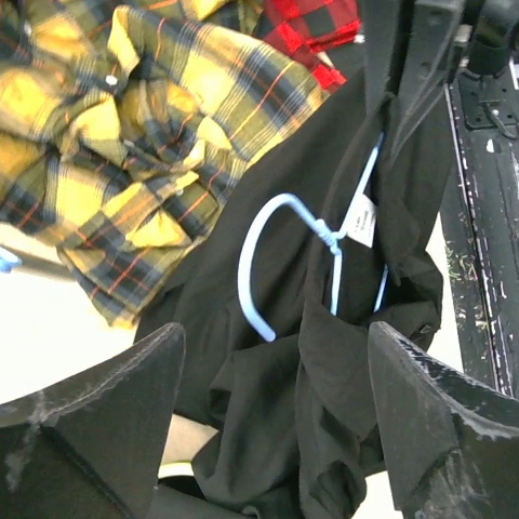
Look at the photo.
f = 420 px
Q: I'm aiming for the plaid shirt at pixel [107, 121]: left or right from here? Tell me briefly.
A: That's left.
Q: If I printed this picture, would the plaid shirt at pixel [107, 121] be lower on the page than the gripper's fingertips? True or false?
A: False.
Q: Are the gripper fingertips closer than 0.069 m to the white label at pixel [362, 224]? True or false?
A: False
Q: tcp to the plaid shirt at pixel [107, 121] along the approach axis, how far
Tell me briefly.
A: It's 0.35 m.
